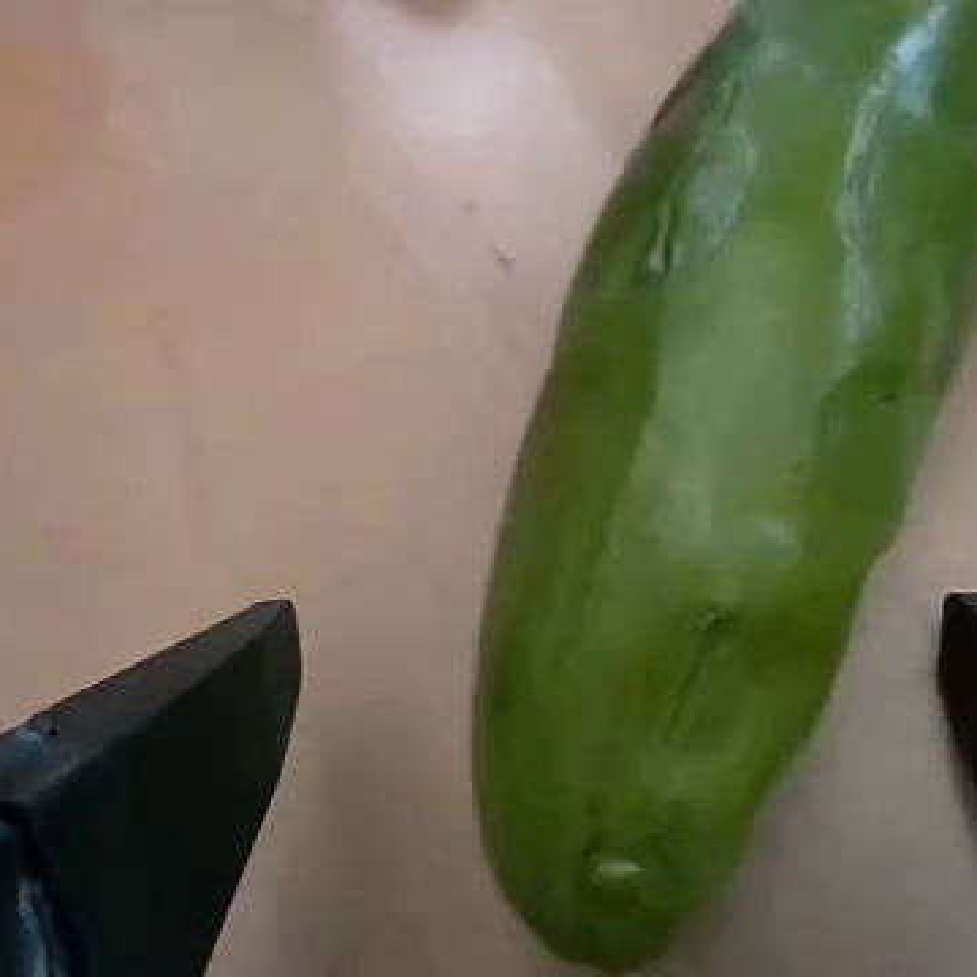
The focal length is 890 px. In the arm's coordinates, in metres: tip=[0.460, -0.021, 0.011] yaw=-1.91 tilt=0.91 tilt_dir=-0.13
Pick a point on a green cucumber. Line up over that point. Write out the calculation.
Green cucumber: pixel (755, 462)
Where the gripper would land: (624, 642)
Offset right in the image ~ 0.018 m
Offset up in the image ~ 0.011 m
Image right, in the arm's axes = (cos(yaw), sin(yaw)) = (cos(-1.91), sin(-1.91)) = (-0.333, -0.943)
Image up, in the arm's axes = (-sin(yaw), cos(yaw)) = (0.943, -0.333)
Move = offset right * image right + offset up * image up = 0.018 * (-0.333, -0.943) + 0.011 * (0.943, -0.333) = (0.004, -0.021) m
Target = tip + move = (0.460, -0.021) + (0.004, -0.021) = (0.464, -0.042) m
Distance to move = sqrt(0.004**2 + (-0.021)**2) = 0.021 m
Lined up before the move (within 0.02 m)? 0.021 >= 0.02, so no
